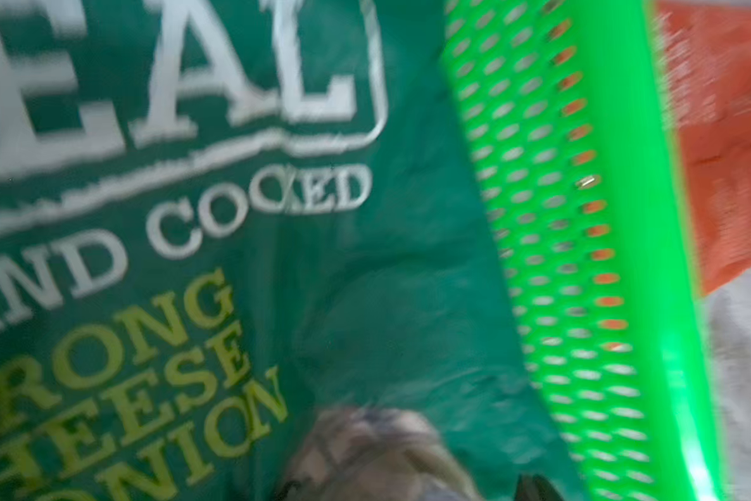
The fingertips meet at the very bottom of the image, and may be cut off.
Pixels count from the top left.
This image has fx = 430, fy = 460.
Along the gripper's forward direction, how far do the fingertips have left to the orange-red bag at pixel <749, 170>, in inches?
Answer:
9.2 in
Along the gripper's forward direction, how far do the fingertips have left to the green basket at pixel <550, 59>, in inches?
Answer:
2.8 in
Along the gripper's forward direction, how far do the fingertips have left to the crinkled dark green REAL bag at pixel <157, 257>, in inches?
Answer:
1.0 in
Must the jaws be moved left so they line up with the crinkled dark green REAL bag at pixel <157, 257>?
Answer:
yes
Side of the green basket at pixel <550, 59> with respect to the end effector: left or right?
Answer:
right
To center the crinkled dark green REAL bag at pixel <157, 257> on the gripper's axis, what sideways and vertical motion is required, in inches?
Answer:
2.4 in to the left; 1.7 in up
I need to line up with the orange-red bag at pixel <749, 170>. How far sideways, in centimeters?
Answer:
24.0 cm to the right
